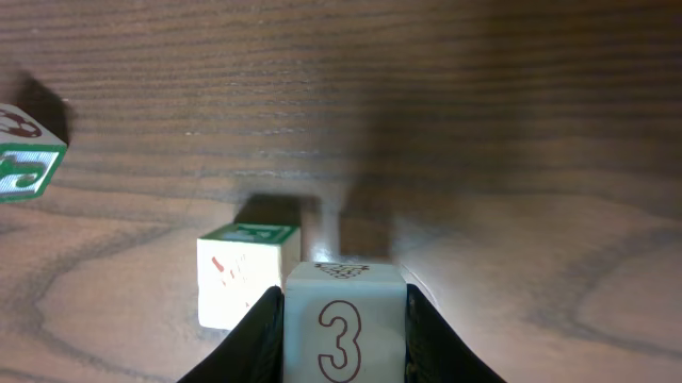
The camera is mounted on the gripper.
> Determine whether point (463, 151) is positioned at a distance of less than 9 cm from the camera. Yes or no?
no
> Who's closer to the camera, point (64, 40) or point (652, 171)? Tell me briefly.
Pretty sure it's point (652, 171).
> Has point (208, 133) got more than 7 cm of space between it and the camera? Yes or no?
yes
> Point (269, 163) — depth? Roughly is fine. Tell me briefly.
Close to 14 cm.
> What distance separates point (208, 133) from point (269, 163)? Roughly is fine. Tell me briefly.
The distance is about 3 cm.
